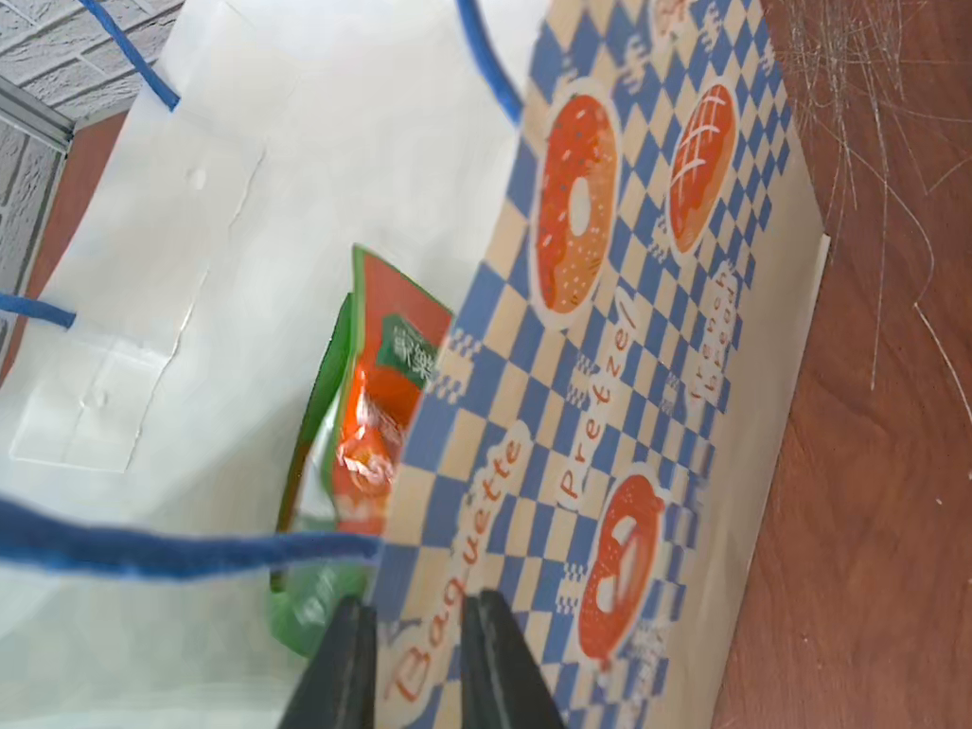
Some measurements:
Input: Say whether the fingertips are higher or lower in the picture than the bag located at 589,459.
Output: lower
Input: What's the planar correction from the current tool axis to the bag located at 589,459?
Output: right by 40 mm and down by 25 mm
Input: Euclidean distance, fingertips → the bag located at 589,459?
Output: about 80 mm
